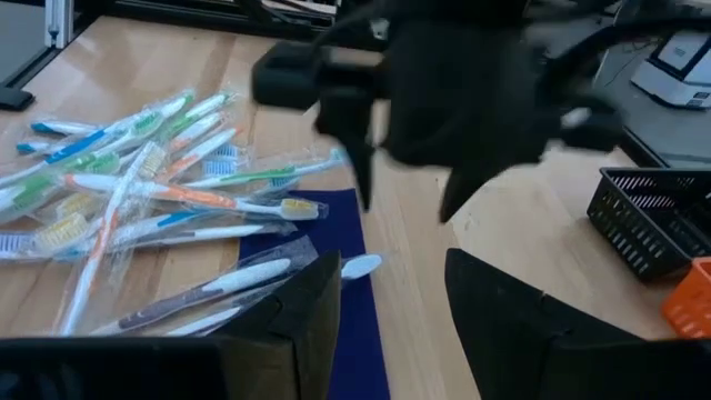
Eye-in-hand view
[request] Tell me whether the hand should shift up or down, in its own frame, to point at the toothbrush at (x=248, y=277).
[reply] down
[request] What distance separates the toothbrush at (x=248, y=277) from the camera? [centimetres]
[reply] 24.6
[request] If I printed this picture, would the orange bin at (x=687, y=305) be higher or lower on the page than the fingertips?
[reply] lower
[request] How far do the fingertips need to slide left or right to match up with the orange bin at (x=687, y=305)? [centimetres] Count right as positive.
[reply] 24.5
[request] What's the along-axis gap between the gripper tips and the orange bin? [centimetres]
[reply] 13.5
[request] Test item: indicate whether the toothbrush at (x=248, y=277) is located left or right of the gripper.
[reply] left
